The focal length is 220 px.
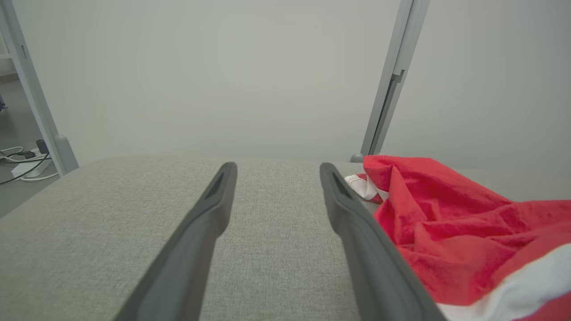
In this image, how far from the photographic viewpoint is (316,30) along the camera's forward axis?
553mm

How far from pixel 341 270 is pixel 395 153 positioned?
606 millimetres

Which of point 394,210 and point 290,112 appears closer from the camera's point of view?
point 394,210

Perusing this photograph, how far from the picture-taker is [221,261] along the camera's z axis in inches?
8.11

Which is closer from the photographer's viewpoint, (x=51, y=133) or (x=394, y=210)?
(x=394, y=210)

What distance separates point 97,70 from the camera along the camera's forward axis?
1.987ft

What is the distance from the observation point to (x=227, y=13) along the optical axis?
0.539 metres

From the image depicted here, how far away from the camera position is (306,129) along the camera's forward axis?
678 millimetres

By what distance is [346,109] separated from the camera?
0.646 meters

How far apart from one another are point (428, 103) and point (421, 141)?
0.123 m

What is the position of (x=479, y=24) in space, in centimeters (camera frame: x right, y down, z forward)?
(49.4, -32.9, 53.7)

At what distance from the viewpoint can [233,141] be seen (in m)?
0.704

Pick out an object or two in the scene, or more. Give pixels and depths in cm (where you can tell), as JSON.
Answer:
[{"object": "power strip", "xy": [22, 166]}, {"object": "garment", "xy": [445, 223], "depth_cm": 22.9}]

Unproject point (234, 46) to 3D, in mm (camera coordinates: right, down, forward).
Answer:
(-133, -280, 574)

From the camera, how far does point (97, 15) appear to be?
540 millimetres

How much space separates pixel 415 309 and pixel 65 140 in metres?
1.018

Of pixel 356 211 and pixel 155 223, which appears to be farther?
pixel 155 223

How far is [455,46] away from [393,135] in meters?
0.281
